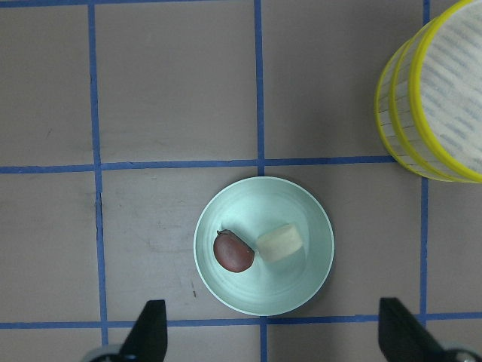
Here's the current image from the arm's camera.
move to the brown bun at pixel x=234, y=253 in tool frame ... Left 0.024 metres; down 0.073 metres; forward 0.313 metres.
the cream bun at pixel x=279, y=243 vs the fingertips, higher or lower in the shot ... Higher.
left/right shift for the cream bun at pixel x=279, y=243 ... Right 0.038 metres.
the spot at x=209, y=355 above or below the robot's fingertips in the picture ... Below.
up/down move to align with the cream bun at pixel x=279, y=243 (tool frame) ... Down 0.060 metres.
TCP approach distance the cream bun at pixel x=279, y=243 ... 0.315 metres.
